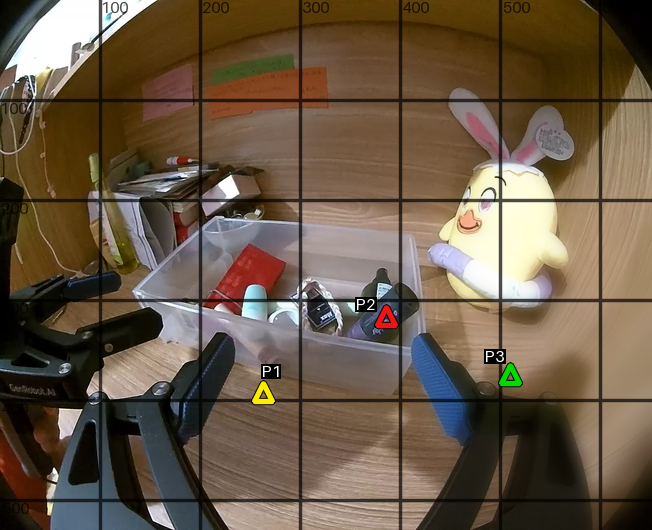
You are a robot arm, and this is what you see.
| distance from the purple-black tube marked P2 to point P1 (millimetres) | 128 |
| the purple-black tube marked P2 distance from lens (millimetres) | 178 |
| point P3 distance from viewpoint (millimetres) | 191 |
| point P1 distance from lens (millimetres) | 203 |
